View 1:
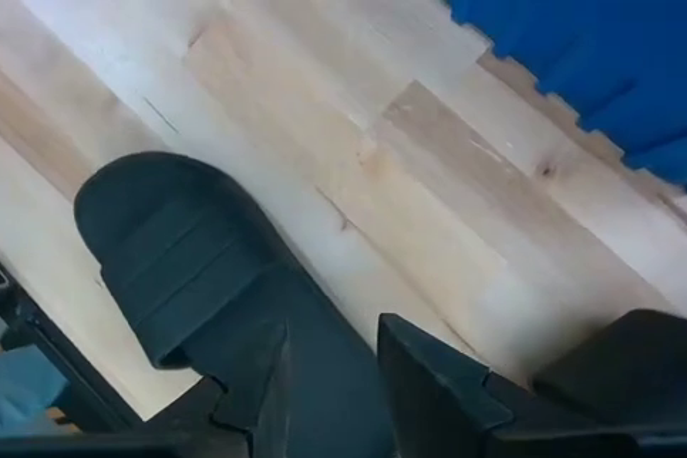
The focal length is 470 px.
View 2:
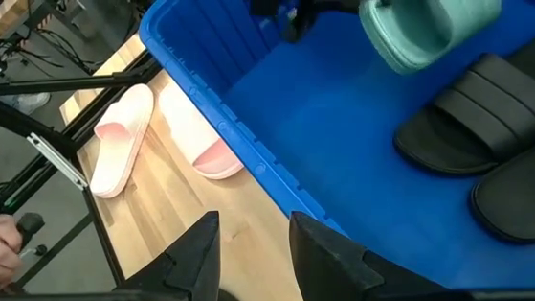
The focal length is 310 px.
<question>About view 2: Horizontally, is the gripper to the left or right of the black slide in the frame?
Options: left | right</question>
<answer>left</answer>
